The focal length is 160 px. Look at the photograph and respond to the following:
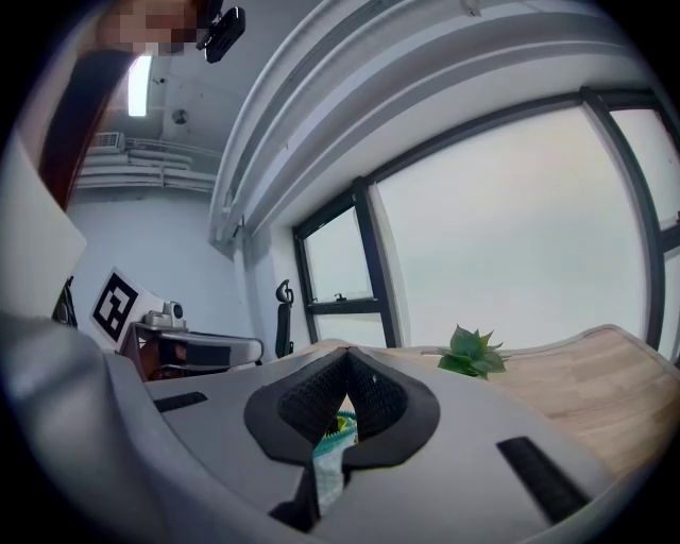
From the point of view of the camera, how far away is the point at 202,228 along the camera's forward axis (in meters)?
1.79

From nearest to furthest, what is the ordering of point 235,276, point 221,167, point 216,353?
point 216,353 → point 221,167 → point 235,276

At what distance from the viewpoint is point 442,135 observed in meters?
0.67

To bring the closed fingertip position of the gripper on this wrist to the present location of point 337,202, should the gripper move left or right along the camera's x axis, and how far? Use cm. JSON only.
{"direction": "left", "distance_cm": 5.4}

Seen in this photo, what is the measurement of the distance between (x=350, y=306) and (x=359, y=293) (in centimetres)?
12.8

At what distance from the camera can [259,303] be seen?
6.174 feet

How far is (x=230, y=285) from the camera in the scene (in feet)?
6.36

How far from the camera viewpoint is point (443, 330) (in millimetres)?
825

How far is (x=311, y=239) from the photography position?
5.112ft

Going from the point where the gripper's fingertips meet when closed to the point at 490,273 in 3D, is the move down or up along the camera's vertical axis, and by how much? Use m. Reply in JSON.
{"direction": "up", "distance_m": 0.038}

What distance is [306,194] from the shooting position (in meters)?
1.14

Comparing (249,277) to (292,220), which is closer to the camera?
(292,220)

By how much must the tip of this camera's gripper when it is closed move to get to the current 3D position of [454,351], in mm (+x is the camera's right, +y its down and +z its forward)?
(243, 121, 179)

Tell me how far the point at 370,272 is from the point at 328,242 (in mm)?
537

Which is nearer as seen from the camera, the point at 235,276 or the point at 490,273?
the point at 490,273

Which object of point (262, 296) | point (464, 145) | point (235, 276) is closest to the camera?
point (464, 145)

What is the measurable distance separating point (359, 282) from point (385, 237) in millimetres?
384

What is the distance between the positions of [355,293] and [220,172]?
1395mm

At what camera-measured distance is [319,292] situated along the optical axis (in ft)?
5.12

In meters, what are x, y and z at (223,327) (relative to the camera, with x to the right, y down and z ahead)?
(-1.600, 0.756, 1.756)

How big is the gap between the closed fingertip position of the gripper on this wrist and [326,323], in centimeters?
145.3

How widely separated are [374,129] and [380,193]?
44.7cm

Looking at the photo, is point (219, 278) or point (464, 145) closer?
point (464, 145)

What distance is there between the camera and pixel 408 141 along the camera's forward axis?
74.5 cm

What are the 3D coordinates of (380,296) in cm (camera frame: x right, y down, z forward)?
(22.7, 16.6, 98.9)

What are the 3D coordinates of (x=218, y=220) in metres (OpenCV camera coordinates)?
(-1.402, -0.557, 1.464)

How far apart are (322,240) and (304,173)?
0.59 m
